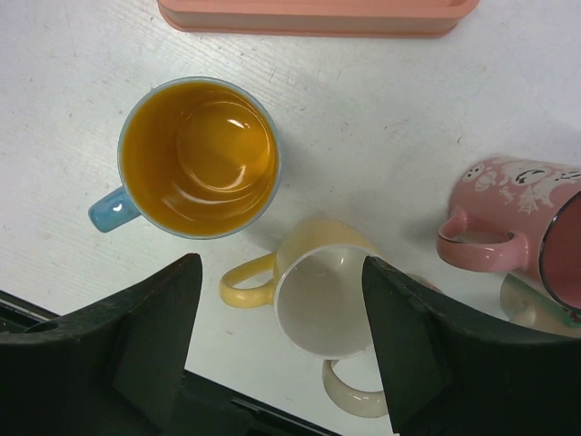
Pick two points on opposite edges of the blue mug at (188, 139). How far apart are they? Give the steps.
Real size ~ 8.2 cm
Edges: (181, 236), (193, 77)
Size in pixels = sqrt((193 - 181)**2 + (236 - 77)**2) = 159 px
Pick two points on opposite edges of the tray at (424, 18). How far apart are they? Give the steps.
Real size ~ 21.3 cm
Edges: (164, 18), (461, 18)
Size in pixels = 461 - 164 = 297 px
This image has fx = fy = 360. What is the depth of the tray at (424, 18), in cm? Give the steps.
Depth = focal length * real size / size in pixels = 360 * 21.3 / 297 = 25.8 cm
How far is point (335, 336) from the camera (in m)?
0.24
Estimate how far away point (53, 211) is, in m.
0.30
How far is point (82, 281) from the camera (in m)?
0.32
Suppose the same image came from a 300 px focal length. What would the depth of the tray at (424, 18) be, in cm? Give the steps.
Depth = focal length * real size / size in pixels = 300 * 21.3 / 297 = 21.5 cm
